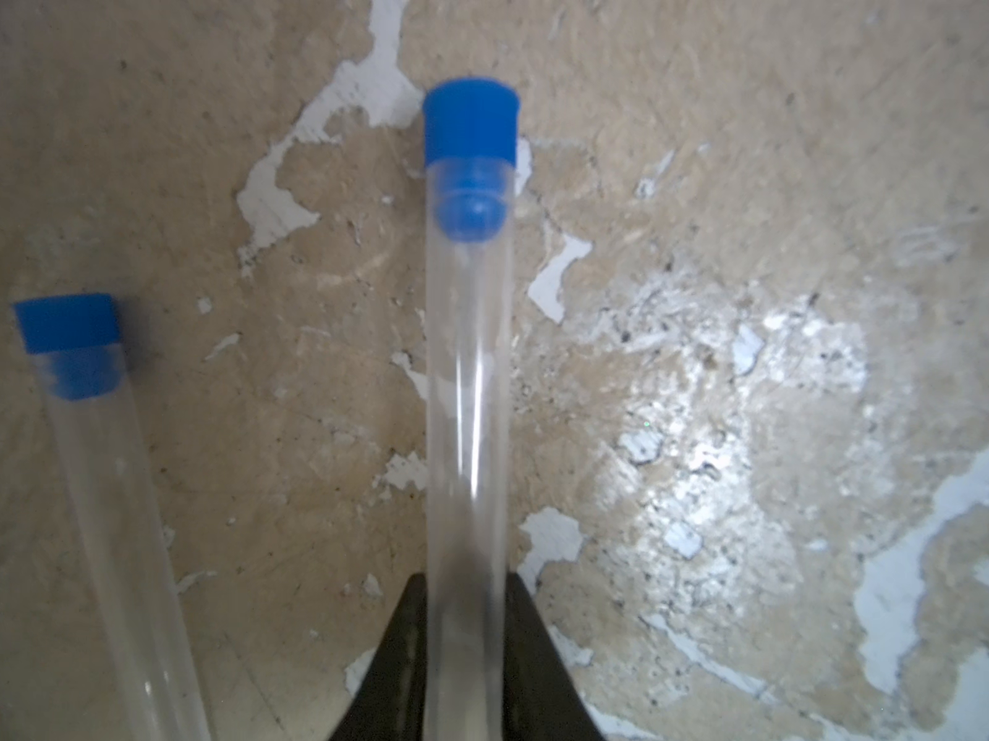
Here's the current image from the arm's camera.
How long is the blue stopper at column 67, row 325, as best you can tell? Tell me briefly. Answer: Around 21 mm long.
